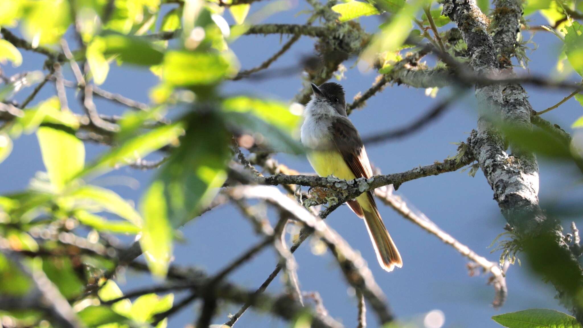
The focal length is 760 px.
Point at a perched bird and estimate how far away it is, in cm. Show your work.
Location: (345, 161)
Endpoints: (312, 84), (392, 268)
Span in the image = sqrt((392 - 312)^2 + (268 - 84)^2) = 201 px
Physical span: about 18.2 cm
Distance from the camera = focal length * physical span / span in the image = 760 * 18.2 / 201 = 68.8 cm
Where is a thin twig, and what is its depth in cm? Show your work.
Location: (448, 240)
Endpoints: (379, 188), (506, 289)
Span in the image = sqrt((506 - 379)^2 + (289 - 188)^2) = 162 px
Physical span: about 12.9 cm
Distance from the camera = focal length * physical span / span in the image = 760 * 12.9 / 162 = 60.5 cm
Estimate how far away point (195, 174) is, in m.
0.299
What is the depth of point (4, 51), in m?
0.412
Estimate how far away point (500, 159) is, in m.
0.418
